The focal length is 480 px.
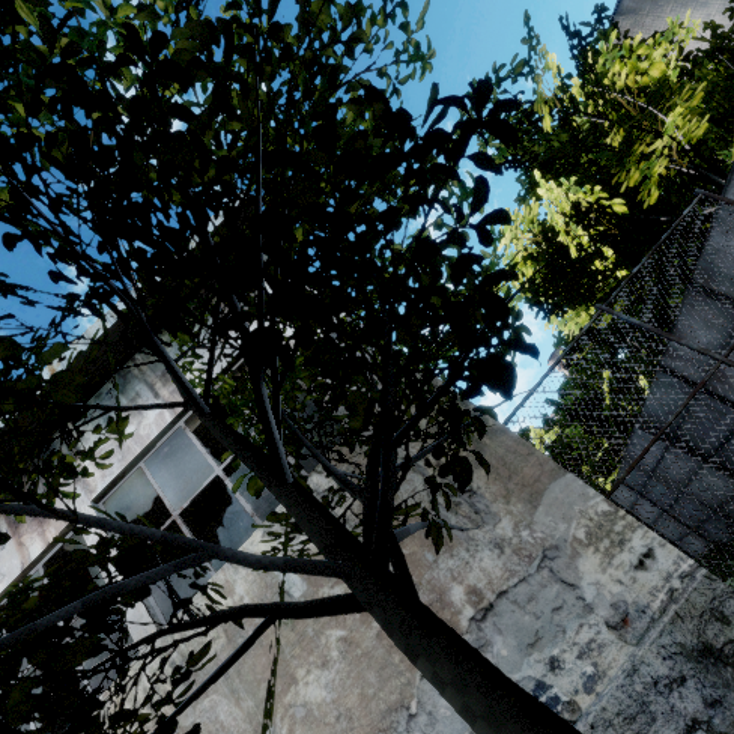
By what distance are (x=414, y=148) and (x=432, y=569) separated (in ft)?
14.8

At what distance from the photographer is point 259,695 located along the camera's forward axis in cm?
538

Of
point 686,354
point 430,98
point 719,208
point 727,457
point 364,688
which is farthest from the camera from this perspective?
point 727,457

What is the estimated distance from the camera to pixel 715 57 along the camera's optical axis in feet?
31.6

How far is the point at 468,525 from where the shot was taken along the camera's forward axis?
555 cm

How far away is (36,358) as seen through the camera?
15.7 ft

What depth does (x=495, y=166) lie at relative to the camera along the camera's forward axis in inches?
105

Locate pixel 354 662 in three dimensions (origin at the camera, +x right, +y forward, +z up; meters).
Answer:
(-0.15, 5.23, -3.35)

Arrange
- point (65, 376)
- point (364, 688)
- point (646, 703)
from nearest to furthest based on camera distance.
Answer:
point (65, 376) < point (646, 703) < point (364, 688)

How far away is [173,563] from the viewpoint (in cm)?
227

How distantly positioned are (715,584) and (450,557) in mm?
2562

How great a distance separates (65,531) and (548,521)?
735cm

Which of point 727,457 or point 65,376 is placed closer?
point 65,376

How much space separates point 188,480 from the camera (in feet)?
38.8

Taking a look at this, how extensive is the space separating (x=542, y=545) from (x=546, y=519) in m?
0.29

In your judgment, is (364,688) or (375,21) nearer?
(375,21)

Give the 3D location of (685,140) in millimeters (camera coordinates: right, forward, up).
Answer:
(5343, 8385, 3767)

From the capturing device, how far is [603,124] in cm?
911

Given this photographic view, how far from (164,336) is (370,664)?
663 cm

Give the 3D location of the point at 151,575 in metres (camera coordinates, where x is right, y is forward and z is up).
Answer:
(-1.01, 2.18, -0.98)

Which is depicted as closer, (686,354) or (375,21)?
(375,21)

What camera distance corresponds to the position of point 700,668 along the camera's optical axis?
427 cm

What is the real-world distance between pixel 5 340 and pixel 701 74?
38.4ft
